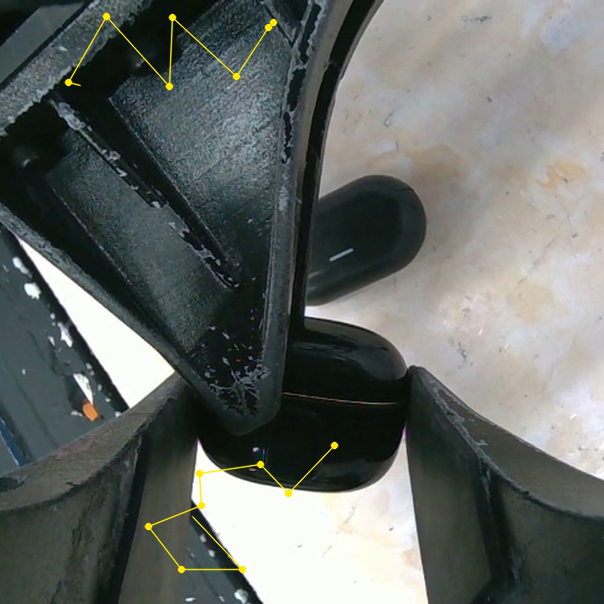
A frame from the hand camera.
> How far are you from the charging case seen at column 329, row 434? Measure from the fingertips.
1 inch.
